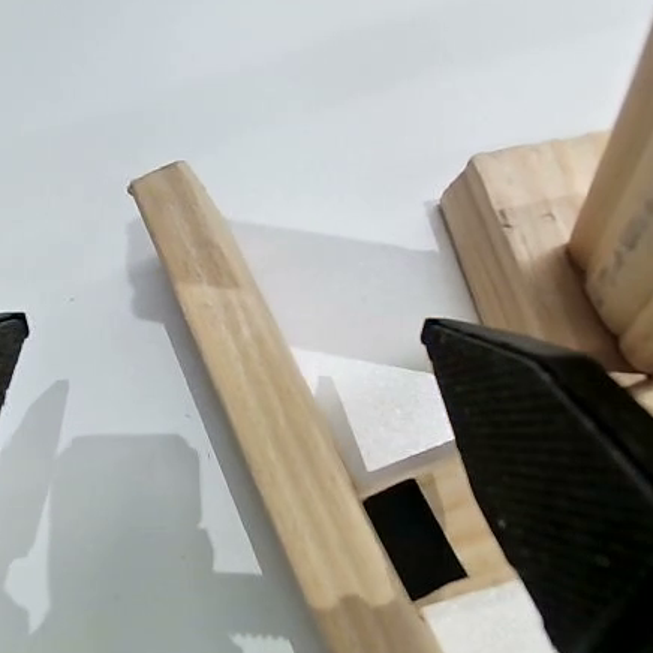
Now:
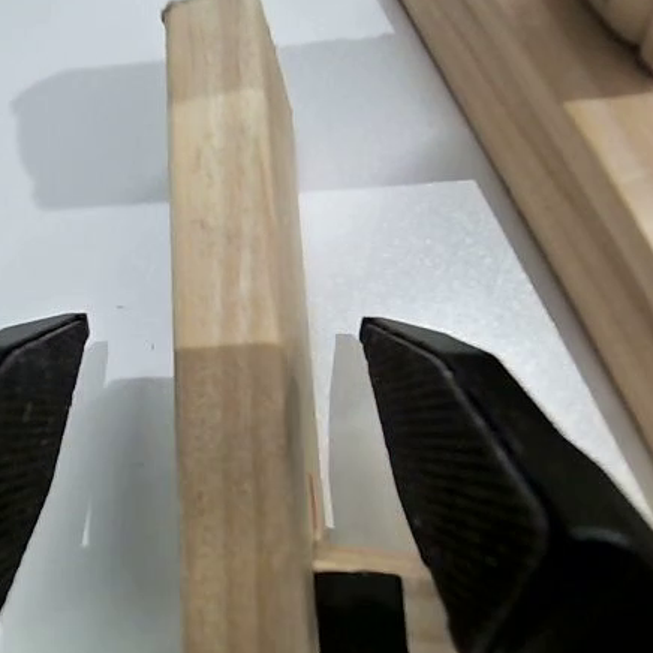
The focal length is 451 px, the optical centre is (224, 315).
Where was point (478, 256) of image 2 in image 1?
hidden
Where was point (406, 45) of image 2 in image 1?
[446, 264]
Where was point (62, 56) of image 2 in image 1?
hidden
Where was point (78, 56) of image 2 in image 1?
hidden
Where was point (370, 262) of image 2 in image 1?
[395, 431]
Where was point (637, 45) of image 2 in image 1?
[618, 337]
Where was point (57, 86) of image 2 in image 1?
hidden
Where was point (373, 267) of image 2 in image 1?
[396, 435]
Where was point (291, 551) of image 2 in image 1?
moved
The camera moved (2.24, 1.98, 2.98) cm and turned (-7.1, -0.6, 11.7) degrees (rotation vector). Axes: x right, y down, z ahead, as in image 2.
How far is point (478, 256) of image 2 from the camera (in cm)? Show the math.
In image 1: hidden, so can't triangulate
Estimated depth ≈ 10.8 cm
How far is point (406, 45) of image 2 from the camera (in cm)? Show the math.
In image 1: (446, 264)
Lens distortion: small
Corrected for the turn = (446, 264) rotated by (7.1, 0.6, -11.7) degrees = (437, 160)
Shift in y = 160 - 45 = 115 px
Pixels from centre = 160 - 315 = -155 px
Depth = (focal length · move down - pixels from centre · move ahead) / shift = (451 · 1.98 - (-155) · 2.98) / 115 = (892.98 - (-461.9)) / 115 = 1354.88 / 115 = 11.8 cm
